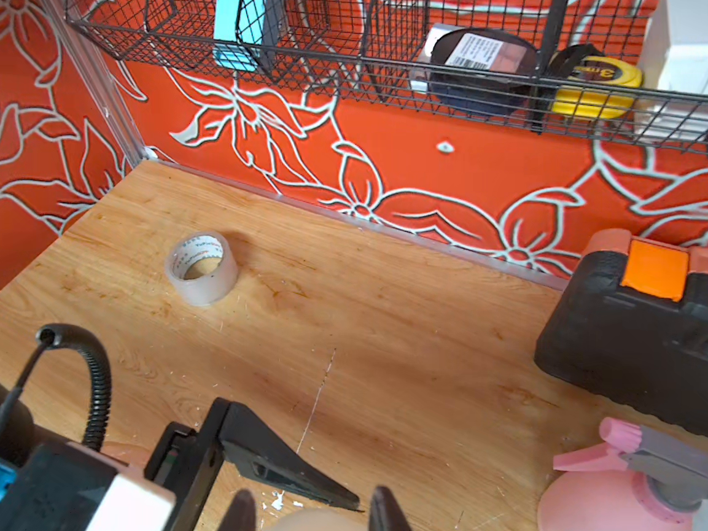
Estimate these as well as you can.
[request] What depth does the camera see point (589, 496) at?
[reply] 31.5 cm.
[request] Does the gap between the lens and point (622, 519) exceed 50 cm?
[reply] No.
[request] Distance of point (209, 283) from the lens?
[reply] 54.4 cm.
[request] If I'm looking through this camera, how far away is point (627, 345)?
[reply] 35.9 cm.
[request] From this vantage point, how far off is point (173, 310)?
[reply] 56.5 cm.
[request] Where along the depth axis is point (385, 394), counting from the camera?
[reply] 47.2 cm.
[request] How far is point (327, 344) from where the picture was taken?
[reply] 51.5 cm.
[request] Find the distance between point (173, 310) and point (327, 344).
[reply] 23.2 cm.
